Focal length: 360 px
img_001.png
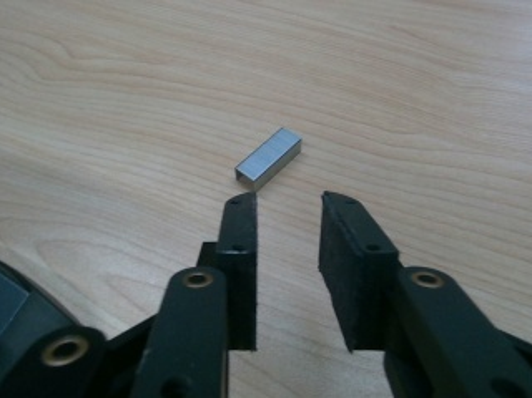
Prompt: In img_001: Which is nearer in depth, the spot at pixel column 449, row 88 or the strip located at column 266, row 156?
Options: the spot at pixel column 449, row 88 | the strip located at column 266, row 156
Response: the strip located at column 266, row 156

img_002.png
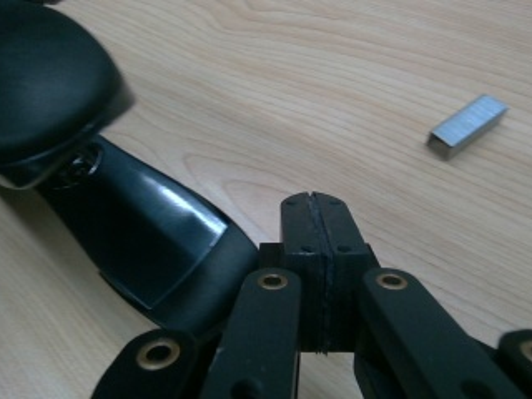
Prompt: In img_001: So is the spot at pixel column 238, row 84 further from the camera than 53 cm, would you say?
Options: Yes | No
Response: No

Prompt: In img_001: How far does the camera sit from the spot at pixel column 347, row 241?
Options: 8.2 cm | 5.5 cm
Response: 8.2 cm

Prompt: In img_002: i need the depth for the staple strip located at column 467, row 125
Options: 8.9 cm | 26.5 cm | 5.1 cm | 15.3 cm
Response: 15.3 cm

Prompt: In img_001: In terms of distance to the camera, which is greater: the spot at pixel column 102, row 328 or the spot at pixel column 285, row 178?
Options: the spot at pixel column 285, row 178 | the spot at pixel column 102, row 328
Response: the spot at pixel column 285, row 178

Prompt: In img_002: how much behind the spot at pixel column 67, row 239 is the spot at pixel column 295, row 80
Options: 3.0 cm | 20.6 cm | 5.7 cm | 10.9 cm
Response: 3.0 cm

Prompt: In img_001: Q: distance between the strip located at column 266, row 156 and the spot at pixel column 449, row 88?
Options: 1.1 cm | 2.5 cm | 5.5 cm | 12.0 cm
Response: 12.0 cm

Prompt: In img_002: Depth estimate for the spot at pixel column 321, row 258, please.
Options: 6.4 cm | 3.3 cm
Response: 6.4 cm

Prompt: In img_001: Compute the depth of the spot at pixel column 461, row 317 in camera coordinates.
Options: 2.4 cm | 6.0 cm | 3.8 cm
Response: 6.0 cm

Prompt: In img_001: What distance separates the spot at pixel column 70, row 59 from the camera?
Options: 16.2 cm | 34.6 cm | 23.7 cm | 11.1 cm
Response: 23.7 cm

